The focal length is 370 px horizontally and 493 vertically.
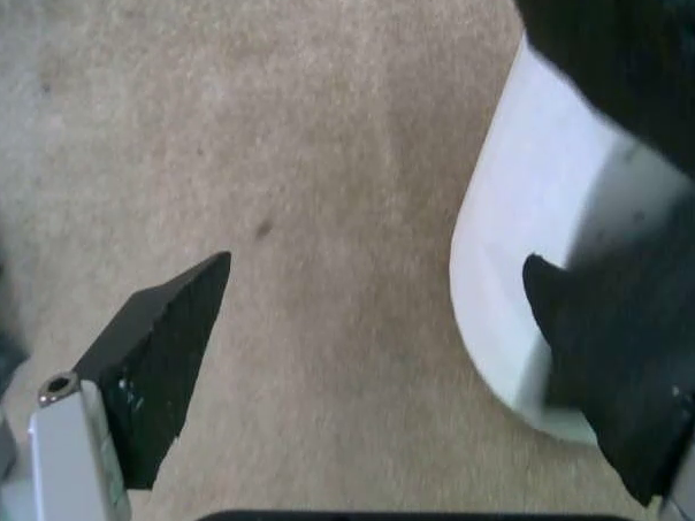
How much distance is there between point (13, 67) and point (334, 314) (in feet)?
1.43

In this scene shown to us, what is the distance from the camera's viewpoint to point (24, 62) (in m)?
0.43

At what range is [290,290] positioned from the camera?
14.26 inches

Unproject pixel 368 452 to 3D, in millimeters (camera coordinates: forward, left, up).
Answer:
(326, -19, -128)

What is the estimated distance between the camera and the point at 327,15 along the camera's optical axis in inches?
17.56

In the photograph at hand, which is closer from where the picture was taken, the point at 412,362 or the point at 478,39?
the point at 412,362

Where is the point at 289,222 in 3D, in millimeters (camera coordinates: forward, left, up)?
(380, 59, 28)

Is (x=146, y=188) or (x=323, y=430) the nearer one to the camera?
(x=323, y=430)

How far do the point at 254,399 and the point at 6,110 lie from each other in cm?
38.1

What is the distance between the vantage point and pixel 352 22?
444 millimetres

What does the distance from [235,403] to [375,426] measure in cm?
12.9

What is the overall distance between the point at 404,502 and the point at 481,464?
73 mm

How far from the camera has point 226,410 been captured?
0.33 m

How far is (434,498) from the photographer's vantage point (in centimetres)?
31.7

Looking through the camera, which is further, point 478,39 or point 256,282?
point 478,39

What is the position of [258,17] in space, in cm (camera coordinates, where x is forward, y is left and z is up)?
(44.5, 10.7, 21.8)

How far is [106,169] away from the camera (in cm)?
39.4

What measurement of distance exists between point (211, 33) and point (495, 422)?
0.44m

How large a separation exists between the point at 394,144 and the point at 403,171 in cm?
2.7

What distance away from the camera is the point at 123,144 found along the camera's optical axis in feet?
1.32

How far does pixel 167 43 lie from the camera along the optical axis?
0.43 m
